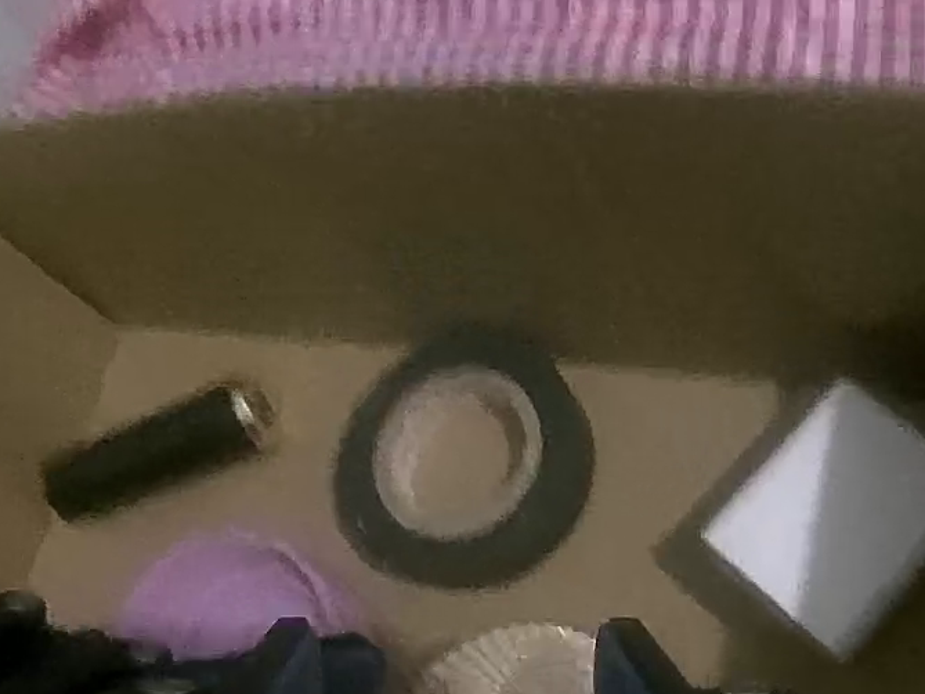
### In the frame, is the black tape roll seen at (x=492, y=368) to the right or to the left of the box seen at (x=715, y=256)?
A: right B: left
B

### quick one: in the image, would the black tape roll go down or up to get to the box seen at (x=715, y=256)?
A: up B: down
A

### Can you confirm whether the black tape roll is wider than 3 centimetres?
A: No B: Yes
B

